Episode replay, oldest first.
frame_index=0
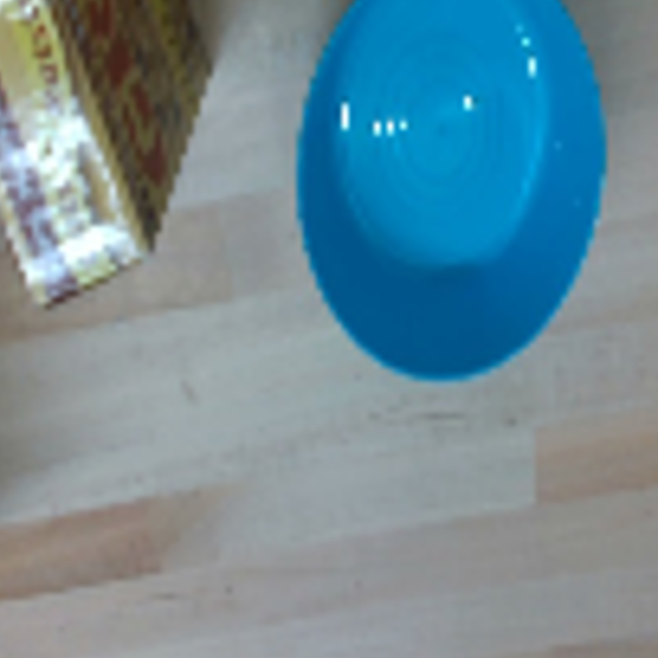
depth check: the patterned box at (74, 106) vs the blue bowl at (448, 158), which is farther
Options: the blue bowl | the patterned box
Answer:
the blue bowl
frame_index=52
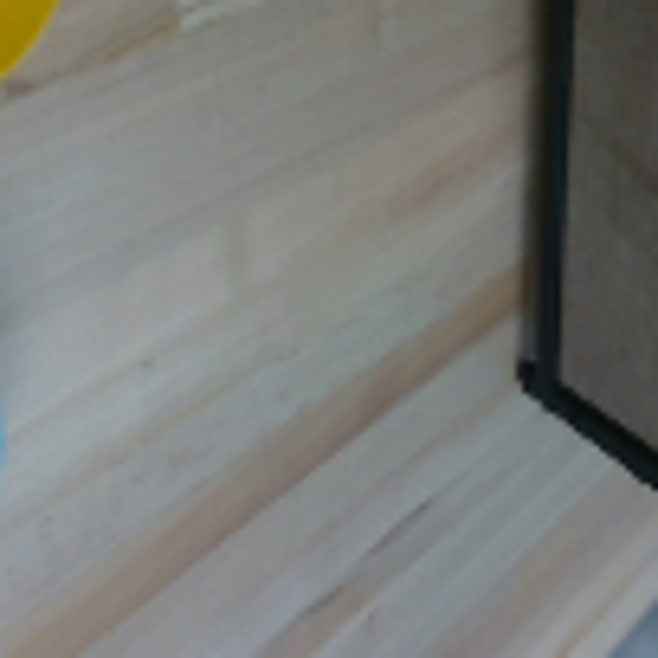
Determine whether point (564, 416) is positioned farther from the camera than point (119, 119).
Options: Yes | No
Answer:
Yes
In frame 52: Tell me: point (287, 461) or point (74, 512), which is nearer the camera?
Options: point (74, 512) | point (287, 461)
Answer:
point (74, 512)
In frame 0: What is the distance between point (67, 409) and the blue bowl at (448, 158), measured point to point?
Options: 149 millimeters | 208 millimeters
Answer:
208 millimeters
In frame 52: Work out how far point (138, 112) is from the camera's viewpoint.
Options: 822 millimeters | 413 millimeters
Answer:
413 millimeters
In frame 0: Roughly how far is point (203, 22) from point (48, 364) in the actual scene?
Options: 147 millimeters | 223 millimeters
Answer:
147 millimeters
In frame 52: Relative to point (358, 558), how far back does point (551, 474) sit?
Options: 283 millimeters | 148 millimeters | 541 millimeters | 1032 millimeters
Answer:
148 millimeters
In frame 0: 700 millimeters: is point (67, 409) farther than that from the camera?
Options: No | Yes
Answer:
No
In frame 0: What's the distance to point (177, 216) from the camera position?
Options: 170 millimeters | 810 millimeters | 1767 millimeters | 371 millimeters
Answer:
371 millimeters
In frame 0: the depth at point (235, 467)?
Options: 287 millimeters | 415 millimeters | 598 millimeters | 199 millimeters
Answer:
415 millimeters
